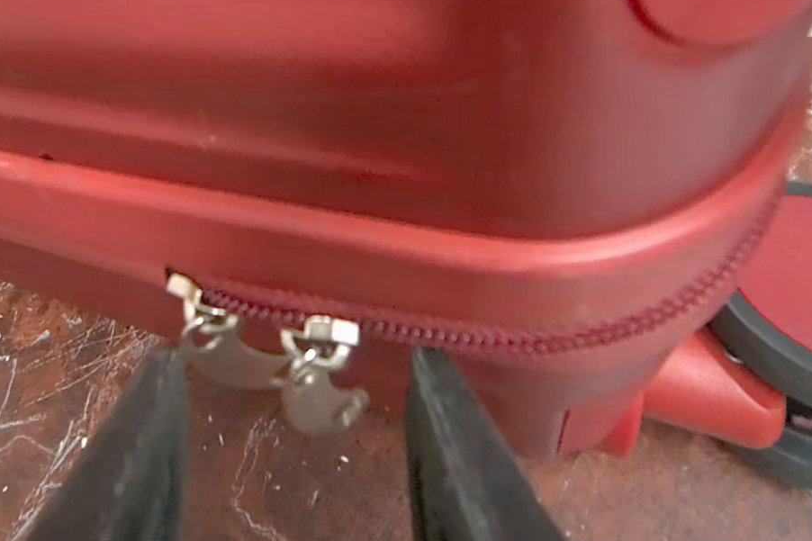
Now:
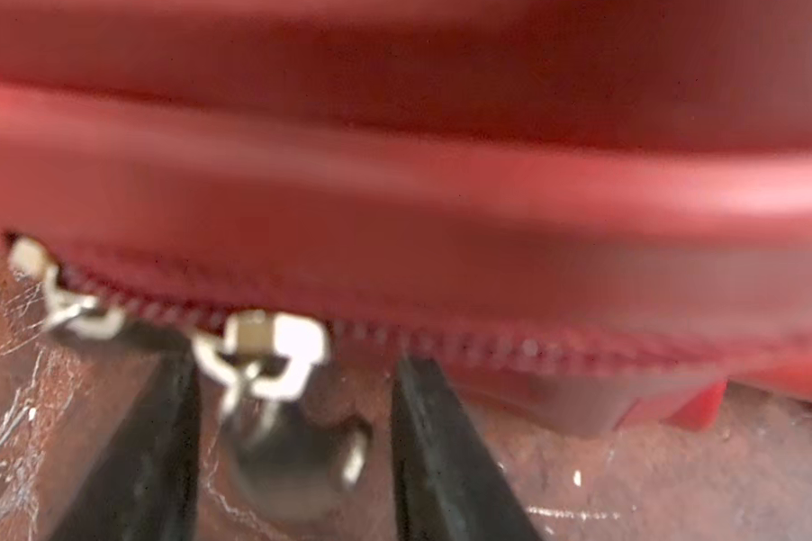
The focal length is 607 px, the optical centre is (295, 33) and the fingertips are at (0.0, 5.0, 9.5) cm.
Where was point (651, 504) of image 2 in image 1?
[596, 524]
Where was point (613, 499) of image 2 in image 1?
[566, 520]
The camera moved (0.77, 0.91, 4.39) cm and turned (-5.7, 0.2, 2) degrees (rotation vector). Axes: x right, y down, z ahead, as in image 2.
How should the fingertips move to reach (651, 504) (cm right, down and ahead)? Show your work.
In image 1: (596, 524)
Lens distortion: small
With the camera's turn undone = (596, 524) rotated by (5.7, -0.2, -2) degrees = (587, 421)
Shift in y = 421 − 504 = -83 px
Pixels from centre = 421 − 33 = 388 px
Depth = (focal length × move down − pixels from centre × move ahead) ÷ shift = (607 × 0.91 − 388 × 4.39) ÷ (-83) = (552.37 − 1703.32) ÷ (-83) = -1150.95 ÷ (-83) = 13.9 cm
Right of the camera ≈ 8.2 cm
Down from the camera ≈ 10.1 cm
From the fingertips = (right, down, depth) − fingertips = (8.2, 10.1, 13.9) − (0.0, 5.0, 9.5) = (8.2, 5.1, 4.4) cm
Would closing now pinch that exact spot? no
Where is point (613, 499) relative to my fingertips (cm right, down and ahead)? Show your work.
In image 1: (566, 520)
Lens distortion: small
With the camera's turn undone = (566, 520) rotated by (5.7, -0.2, -2) degrees = (560, 418)
Shift in y = 418 − 499 = -81 px
Pixels from centre = 418 − 33 = 385 px
Depth = (focal length × move down − pixels from centre × move ahead) ÷ shift = (607 × 0.91 − 385 × 4.39) ÷ (-81) = (552.37 − 1690.15) ÷ (-81) = -1137.78 ÷ (-81) = 14.0 cm
Right of the camera ≈ 7.3 cm
Down from the camera ≈ 10.1 cm
From the fingertips = (right, down, depth) − fingertips = (7.3, 10.1, 14.0) − (0.0, 5.0, 9.5) = (7.3, 5.1, 4.5) cm
Would closing now pinch that exact spot? no
